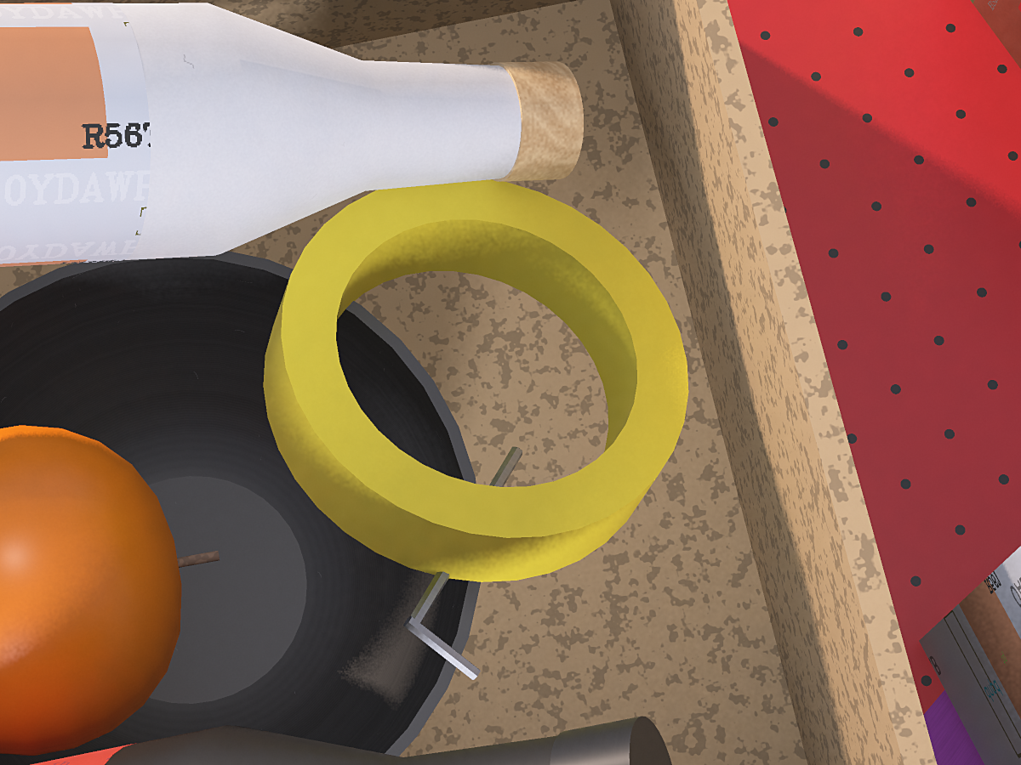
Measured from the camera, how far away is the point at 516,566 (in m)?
0.550

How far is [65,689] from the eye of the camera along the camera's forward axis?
0.532 meters

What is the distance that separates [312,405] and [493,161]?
0.261 ft

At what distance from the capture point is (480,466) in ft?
2.076

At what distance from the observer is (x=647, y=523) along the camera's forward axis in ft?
2.064

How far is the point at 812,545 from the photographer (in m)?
0.544

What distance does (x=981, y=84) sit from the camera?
67.2cm

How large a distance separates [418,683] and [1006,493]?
0.581 feet

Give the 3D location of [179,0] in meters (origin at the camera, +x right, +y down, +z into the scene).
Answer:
(-0.089, -0.103, 0.618)

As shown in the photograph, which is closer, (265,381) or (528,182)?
(265,381)

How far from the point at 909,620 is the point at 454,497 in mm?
156

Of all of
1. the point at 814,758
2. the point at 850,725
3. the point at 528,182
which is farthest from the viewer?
the point at 528,182

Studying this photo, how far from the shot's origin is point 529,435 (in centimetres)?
63.6

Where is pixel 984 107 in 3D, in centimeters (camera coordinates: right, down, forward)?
(13.8, -8.0, 67.0)

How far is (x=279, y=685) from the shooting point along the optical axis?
1.999 feet

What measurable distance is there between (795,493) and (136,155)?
17.4 cm

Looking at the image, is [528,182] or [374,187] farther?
[528,182]

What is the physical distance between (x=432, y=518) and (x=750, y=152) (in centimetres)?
11.3

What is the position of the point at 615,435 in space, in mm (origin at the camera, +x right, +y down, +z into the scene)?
(26, 13, 572)

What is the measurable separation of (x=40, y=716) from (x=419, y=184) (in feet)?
0.517

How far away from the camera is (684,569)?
0.626 metres

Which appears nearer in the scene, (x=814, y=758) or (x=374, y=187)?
(x=374, y=187)

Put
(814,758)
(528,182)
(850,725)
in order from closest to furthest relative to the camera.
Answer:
1. (850,725)
2. (814,758)
3. (528,182)
